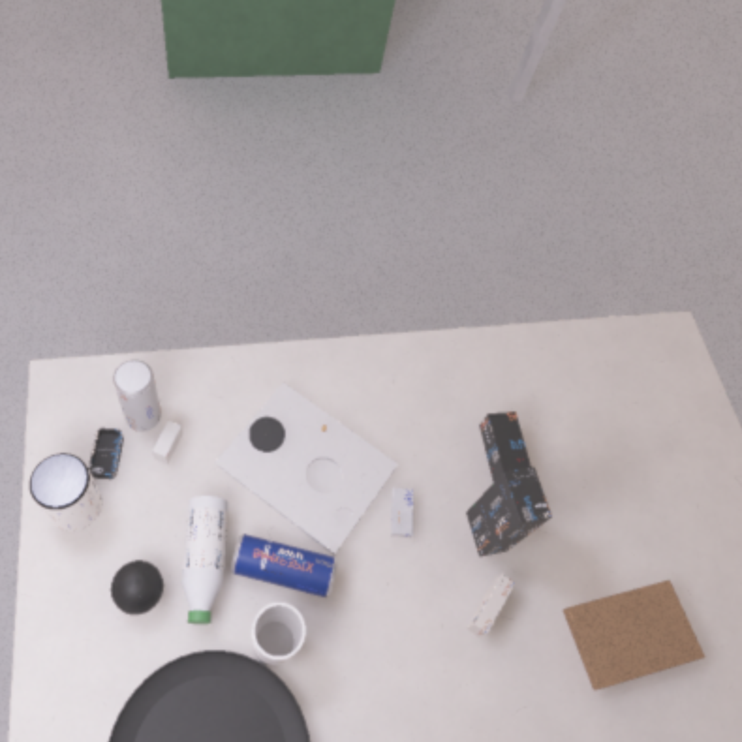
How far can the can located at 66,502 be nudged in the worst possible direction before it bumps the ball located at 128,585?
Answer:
about 8.2 cm
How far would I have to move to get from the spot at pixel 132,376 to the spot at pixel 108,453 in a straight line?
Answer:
about 15.0 cm
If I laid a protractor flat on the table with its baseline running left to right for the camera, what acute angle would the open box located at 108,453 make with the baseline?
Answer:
about 89 deg
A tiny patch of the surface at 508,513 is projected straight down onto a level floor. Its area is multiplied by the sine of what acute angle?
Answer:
about 1 deg
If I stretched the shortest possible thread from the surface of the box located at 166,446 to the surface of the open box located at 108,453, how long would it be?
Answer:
about 4.8 cm
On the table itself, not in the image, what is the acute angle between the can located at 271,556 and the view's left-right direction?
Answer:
about 11 deg
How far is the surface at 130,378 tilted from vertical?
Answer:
about 90 deg
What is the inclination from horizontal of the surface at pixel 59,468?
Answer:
about 0 deg
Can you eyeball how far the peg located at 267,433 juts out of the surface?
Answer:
about 0.6 cm
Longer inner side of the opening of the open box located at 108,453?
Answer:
about 6.3 cm
